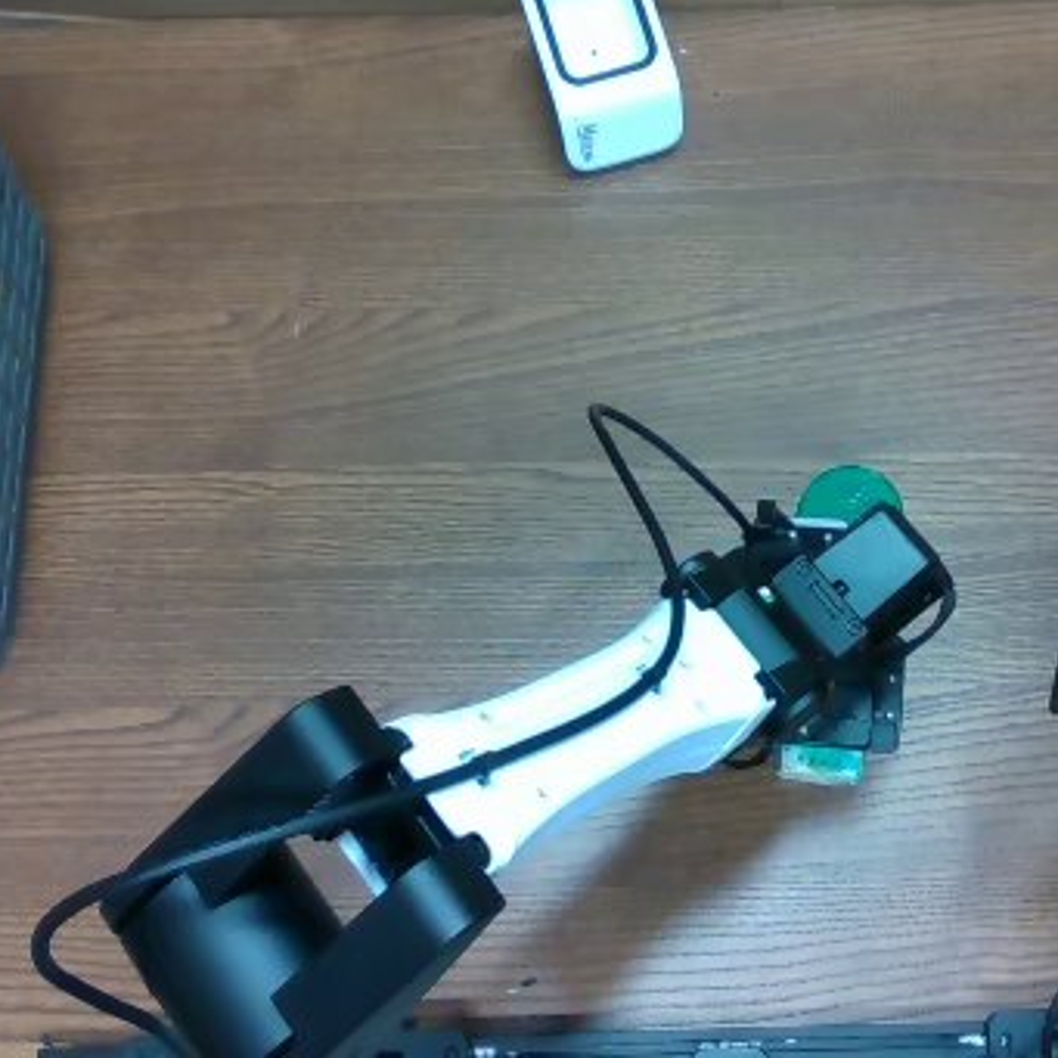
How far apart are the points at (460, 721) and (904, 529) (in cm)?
26.4
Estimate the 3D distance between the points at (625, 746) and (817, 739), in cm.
27.7
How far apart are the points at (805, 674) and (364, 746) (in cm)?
21.1
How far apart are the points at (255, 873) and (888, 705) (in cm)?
41.3
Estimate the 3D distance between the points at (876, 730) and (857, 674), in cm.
3.7
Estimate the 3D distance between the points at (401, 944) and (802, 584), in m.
0.295
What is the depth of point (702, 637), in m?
0.576
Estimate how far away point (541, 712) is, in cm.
50.4
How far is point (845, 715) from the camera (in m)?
0.772
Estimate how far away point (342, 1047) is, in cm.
43.8
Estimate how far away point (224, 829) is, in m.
0.452
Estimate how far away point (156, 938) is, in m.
0.457
